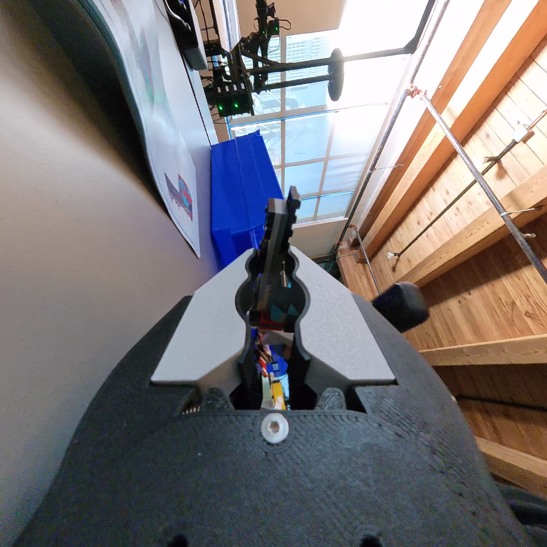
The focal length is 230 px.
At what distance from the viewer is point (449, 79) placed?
2.473 meters

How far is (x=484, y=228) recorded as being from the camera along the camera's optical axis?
91.71 inches

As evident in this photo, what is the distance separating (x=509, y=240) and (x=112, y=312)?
347.1cm

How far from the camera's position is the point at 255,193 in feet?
1.080

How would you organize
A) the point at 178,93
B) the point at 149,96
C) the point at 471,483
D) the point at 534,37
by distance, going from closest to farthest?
the point at 471,483, the point at 149,96, the point at 178,93, the point at 534,37

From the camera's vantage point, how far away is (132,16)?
4.33 inches

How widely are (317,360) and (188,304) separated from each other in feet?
0.174

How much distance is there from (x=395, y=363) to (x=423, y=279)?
4054mm

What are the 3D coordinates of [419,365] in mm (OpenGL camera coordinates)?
(43, -27, -68)

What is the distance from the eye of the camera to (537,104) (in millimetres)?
1989

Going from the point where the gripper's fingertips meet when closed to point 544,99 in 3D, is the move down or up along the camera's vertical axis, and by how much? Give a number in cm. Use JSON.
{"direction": "up", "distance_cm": 145.8}

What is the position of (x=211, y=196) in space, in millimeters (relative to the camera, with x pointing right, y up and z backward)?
(-96, 119, -354)

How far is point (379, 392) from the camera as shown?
6.1cm

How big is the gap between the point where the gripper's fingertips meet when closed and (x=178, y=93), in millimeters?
256

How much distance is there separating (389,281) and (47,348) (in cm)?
530.9

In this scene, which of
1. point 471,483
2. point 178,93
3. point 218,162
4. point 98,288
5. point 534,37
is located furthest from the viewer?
point 534,37

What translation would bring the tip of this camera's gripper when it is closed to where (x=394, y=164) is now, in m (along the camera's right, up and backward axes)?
(1.840, 1.638, -3.331)

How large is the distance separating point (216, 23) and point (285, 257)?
1.372m

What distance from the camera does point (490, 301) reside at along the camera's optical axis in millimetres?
2739

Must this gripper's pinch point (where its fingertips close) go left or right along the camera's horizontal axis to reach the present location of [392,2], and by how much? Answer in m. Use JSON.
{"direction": "right", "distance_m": 1.037}

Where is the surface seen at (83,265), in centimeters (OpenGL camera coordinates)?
(-6.7, 0.3, -8.0)

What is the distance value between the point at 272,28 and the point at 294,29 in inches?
34.90

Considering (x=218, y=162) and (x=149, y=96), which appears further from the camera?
(x=218, y=162)

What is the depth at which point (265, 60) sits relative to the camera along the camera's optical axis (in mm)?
1359

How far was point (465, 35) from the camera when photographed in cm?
212.7

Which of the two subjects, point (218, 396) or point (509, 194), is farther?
point (509, 194)
